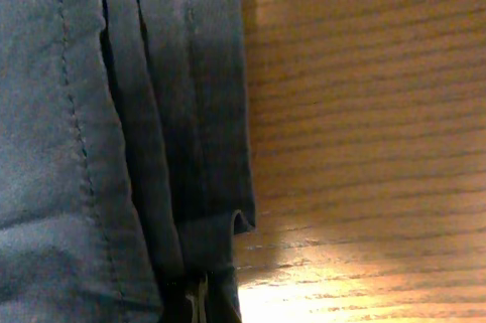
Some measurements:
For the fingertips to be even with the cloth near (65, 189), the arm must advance 0.01 m.
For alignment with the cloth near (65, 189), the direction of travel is left.
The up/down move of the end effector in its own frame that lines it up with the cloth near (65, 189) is 0.03 m up.
